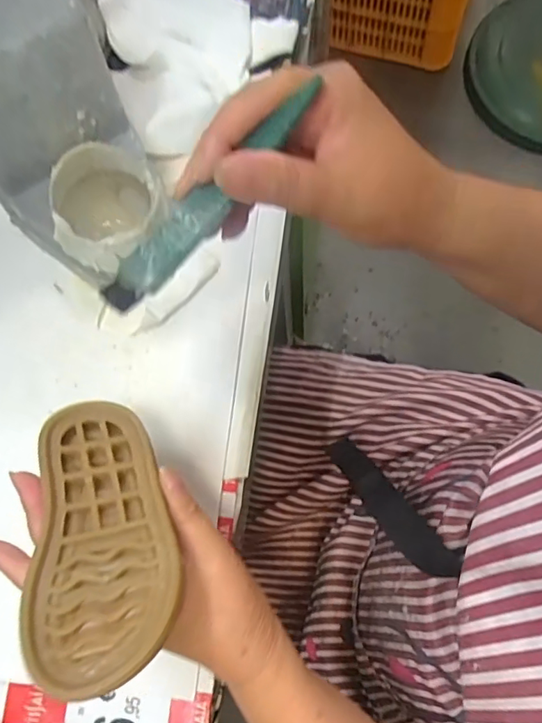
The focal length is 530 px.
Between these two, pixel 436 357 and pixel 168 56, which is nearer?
pixel 168 56

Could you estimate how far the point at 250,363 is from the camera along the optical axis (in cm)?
38.9

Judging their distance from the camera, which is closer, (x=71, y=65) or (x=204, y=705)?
(x=204, y=705)

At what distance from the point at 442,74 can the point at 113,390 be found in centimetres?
158.4

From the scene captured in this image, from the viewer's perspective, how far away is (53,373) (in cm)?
40.0

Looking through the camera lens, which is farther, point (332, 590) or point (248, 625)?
point (332, 590)

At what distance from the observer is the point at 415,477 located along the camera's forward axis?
16.16 inches

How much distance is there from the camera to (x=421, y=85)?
166.3cm

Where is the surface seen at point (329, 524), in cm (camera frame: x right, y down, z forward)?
(6.1, 17.6, 52.9)

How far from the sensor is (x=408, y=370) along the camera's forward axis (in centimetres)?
53.8

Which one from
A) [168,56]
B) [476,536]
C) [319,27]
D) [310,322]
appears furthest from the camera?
[310,322]

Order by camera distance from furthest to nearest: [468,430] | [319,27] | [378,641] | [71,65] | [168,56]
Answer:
[319,27], [168,56], [468,430], [71,65], [378,641]

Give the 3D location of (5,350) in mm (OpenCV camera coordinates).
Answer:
(-188, 3, 412)

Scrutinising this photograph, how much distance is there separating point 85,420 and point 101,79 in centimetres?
22.2

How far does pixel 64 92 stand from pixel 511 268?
29.1 cm

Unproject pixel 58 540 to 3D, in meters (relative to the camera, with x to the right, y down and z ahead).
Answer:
(-0.102, 0.089, 0.251)

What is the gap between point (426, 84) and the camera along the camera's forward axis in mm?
1663

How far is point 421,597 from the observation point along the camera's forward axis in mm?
301

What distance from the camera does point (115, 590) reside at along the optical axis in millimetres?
235

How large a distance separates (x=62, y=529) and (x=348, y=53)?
169.7 cm

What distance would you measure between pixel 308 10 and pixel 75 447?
1.433 ft

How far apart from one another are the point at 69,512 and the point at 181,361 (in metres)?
0.154

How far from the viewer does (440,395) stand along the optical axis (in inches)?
19.23
